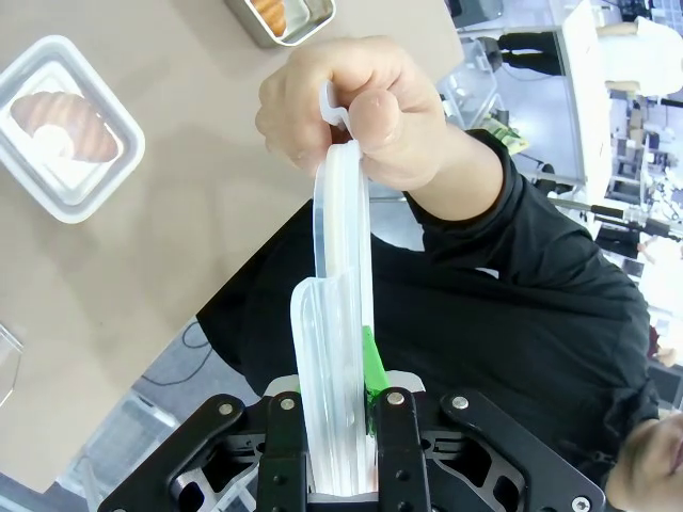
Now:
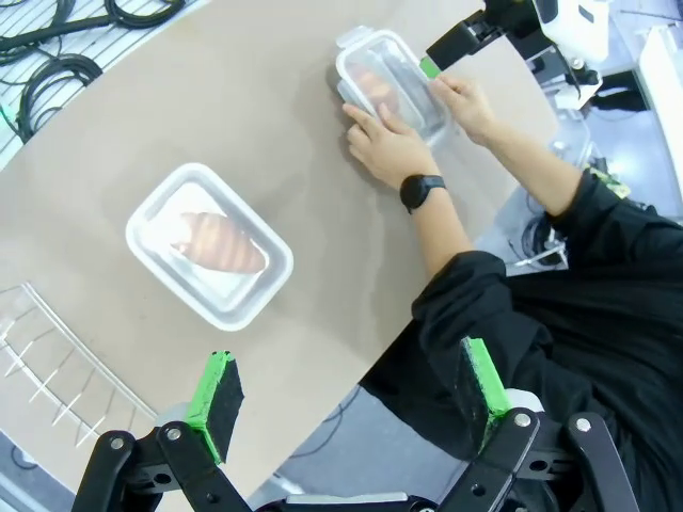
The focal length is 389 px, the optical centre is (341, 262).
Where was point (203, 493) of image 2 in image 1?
on the gripper
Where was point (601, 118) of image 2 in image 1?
[511, 76]
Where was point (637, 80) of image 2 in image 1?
[557, 43]
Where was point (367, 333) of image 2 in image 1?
[226, 239]
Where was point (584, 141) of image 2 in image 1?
[488, 92]
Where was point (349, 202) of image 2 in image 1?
[219, 93]
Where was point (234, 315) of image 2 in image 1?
[76, 205]
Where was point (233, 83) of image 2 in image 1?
out of view
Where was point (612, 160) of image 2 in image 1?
[515, 115]
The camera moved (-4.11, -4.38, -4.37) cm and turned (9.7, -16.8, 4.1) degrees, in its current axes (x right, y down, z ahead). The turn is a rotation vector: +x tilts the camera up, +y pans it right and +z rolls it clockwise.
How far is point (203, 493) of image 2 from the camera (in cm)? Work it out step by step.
In image 1: it moves with the camera, so can't triangulate
Depth: about 7.2 cm
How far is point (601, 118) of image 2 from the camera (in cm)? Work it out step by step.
In image 1: (511, 76)
Lens distortion: too large to triangulate
Depth: about 216.1 cm
